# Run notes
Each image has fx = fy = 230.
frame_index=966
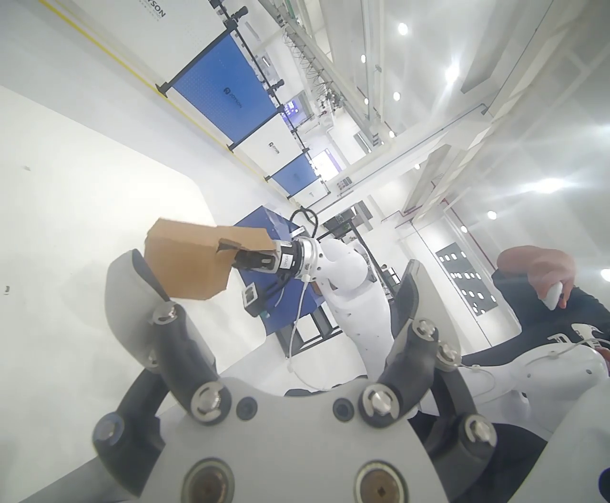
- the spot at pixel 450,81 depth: 4.3 m
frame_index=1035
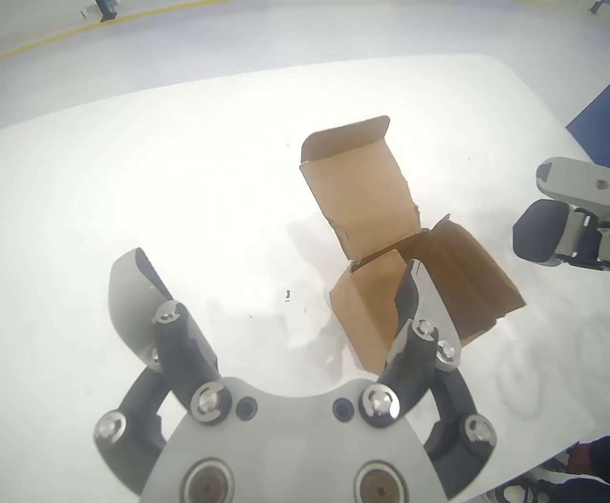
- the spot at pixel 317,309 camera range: 0.2 m
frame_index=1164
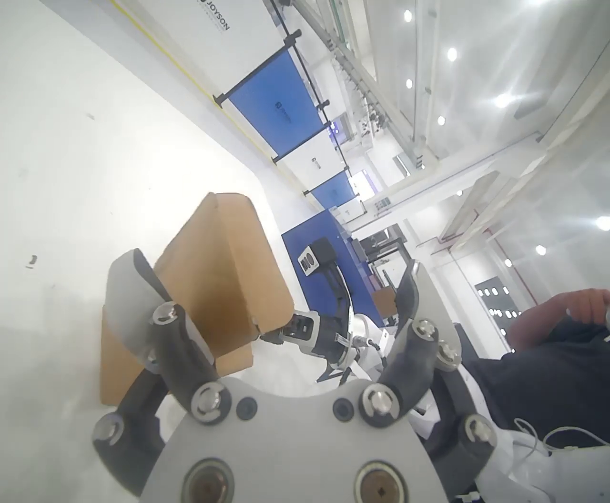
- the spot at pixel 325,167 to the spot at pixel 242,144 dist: 2.0 m
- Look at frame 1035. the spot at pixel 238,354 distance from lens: 0.2 m
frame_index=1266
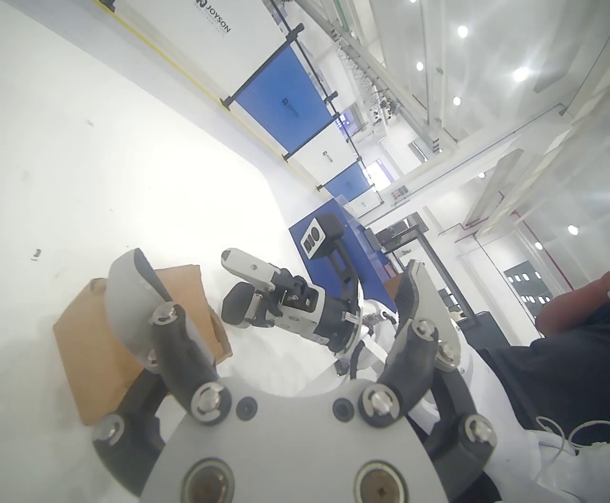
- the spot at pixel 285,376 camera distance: 0.3 m
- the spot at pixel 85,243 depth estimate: 0.2 m
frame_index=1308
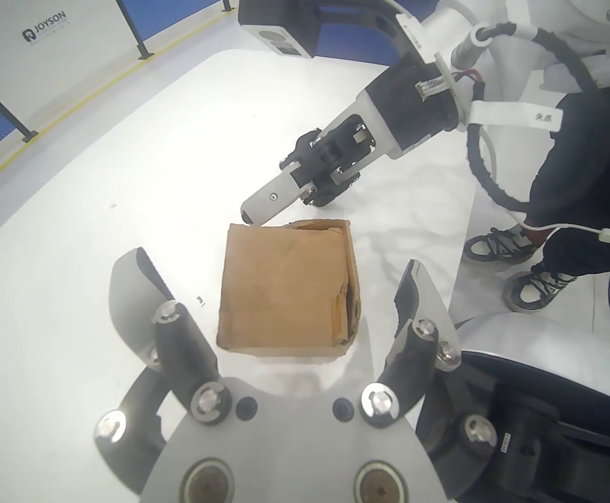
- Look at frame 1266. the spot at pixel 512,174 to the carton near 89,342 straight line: 7.9 m
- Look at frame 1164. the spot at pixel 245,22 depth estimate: 2.2 m
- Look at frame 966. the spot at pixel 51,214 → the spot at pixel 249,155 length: 4.3 m
